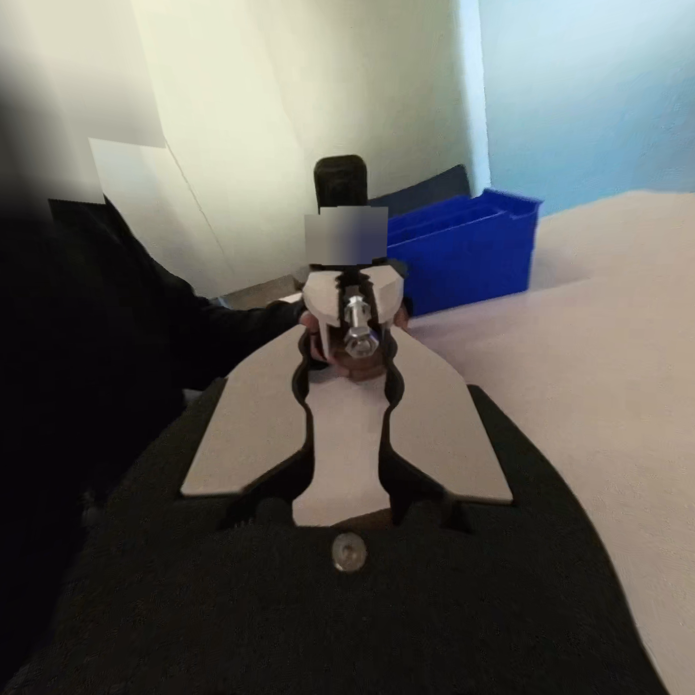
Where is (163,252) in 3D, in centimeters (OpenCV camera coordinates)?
(-83.4, -43.3, 132.3)

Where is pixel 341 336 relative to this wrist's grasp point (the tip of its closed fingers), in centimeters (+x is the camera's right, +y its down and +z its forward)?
(-0.5, 0.1, 11.0)

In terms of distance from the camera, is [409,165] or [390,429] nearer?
[390,429]

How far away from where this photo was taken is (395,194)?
1.112 meters

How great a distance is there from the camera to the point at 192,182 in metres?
1.187

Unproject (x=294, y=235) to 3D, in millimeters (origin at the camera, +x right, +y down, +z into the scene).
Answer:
(-237, -497, 1293)

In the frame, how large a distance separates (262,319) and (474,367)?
24.5 centimetres

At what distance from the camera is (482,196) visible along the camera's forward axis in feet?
1.542

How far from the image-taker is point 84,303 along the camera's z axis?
0.233 m

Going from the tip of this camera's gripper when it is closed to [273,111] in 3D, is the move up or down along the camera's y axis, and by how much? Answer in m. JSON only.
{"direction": "up", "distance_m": 0.865}

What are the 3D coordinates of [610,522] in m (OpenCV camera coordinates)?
(0.131, 0.087, 0.145)

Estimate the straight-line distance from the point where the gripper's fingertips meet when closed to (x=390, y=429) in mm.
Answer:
76

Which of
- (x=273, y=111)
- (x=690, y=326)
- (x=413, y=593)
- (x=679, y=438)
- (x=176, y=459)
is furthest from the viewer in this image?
(x=273, y=111)

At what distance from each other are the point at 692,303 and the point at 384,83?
48.14 inches

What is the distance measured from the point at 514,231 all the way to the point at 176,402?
0.421m

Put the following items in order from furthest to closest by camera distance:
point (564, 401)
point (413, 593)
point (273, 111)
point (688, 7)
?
1. point (273, 111)
2. point (688, 7)
3. point (564, 401)
4. point (413, 593)

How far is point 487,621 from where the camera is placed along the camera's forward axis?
4.1 cm

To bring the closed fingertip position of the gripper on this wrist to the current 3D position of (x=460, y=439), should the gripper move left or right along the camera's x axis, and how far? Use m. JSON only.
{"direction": "right", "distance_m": 0.029}

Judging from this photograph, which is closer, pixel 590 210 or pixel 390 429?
pixel 390 429

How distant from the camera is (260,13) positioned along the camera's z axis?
3.136 ft

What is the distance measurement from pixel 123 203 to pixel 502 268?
1519mm

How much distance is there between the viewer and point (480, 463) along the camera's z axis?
67 mm

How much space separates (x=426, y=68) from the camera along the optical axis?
1032 millimetres

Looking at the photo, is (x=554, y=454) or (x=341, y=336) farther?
(x=341, y=336)

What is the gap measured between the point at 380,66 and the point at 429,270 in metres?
1.119

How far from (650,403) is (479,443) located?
203mm

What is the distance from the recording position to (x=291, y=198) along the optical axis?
122.3cm
